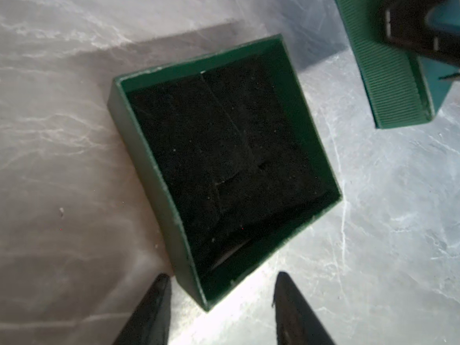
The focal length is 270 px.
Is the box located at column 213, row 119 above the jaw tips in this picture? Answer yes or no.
yes

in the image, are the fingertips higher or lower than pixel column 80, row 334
higher

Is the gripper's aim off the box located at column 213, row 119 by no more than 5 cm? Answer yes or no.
yes

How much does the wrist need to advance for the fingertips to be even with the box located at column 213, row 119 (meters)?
~0.055 m

